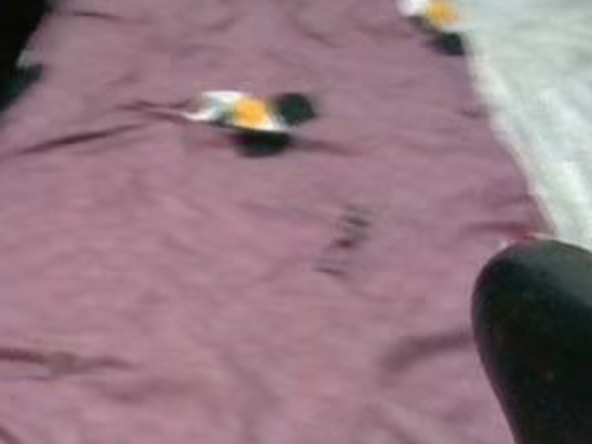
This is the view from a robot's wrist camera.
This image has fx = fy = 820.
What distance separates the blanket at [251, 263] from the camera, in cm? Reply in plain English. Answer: Depth: 62.5 centimeters.
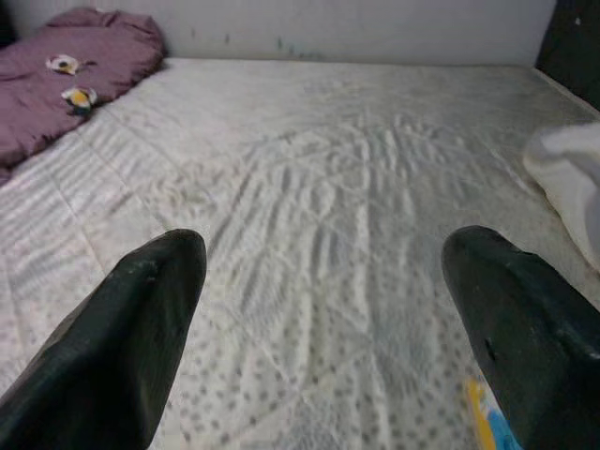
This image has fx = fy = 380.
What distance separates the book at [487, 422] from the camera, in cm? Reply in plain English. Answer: Depth: 33.6 centimeters.
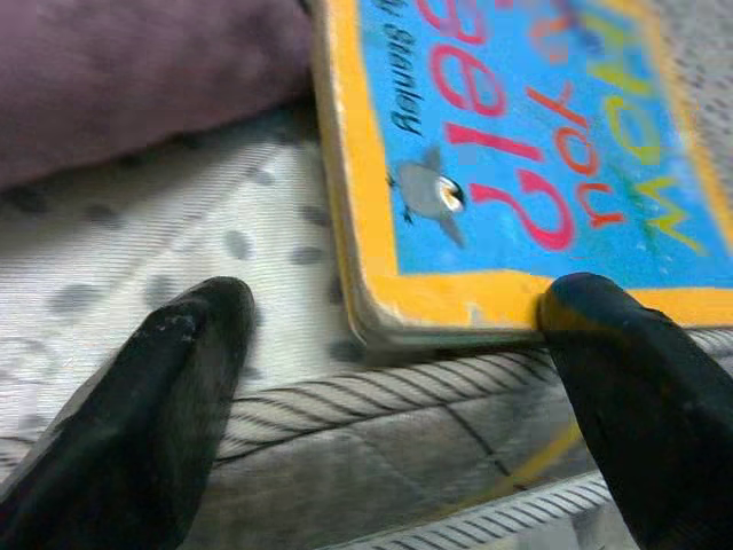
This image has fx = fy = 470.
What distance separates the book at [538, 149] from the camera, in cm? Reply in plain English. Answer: Depth: 13.4 centimeters.
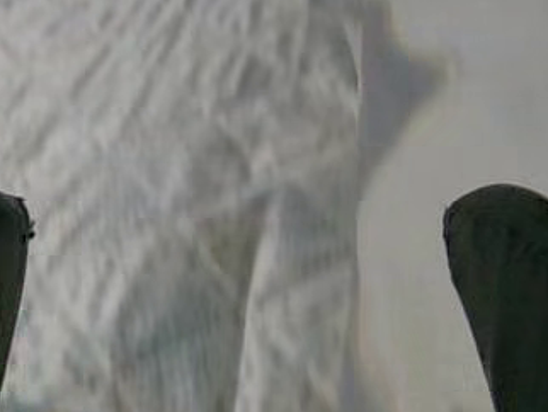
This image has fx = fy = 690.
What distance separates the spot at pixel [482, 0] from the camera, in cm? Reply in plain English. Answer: Depth: 40.7 centimeters.
